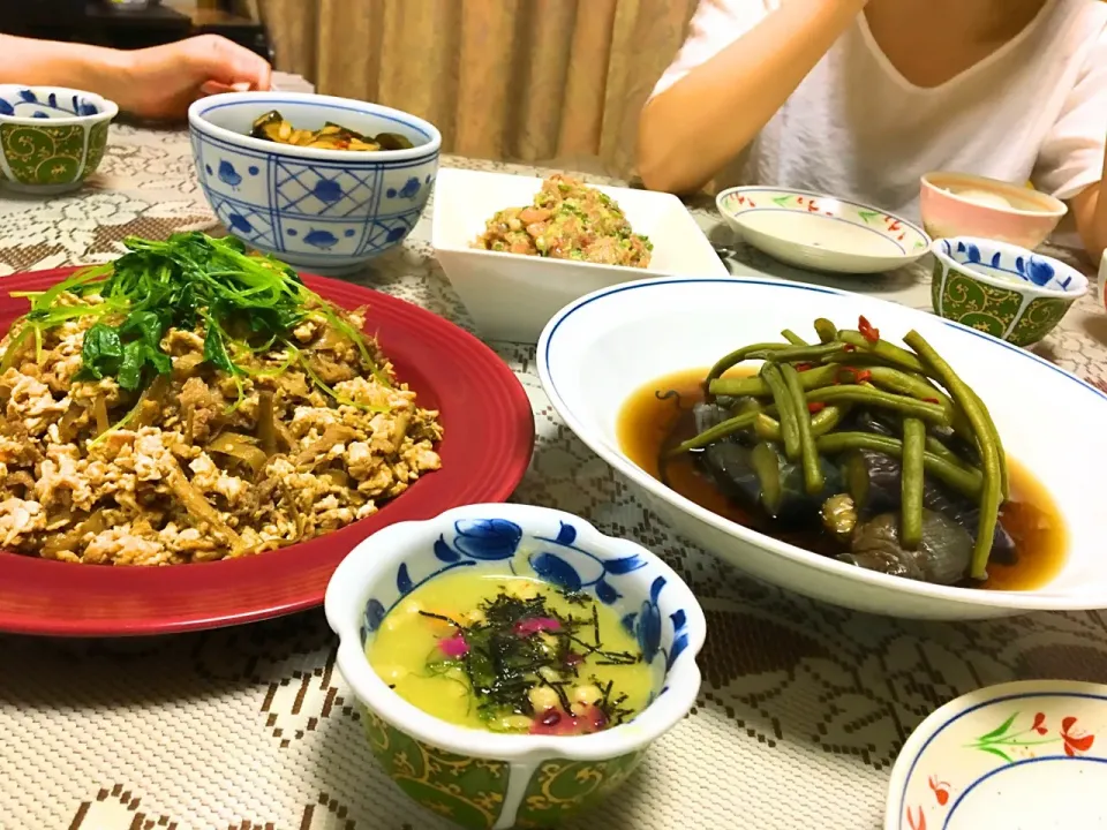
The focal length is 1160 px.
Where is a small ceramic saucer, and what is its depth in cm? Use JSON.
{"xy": [821, 231], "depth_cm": 88.8}
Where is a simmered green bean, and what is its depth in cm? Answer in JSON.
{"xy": [984, 444], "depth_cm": 51.6}
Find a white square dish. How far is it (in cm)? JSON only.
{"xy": [547, 280], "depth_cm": 63.0}
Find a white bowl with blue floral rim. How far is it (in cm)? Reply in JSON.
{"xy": [313, 180], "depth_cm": 65.1}
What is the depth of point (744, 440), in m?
0.54
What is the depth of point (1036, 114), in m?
1.10
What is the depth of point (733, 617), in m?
0.51
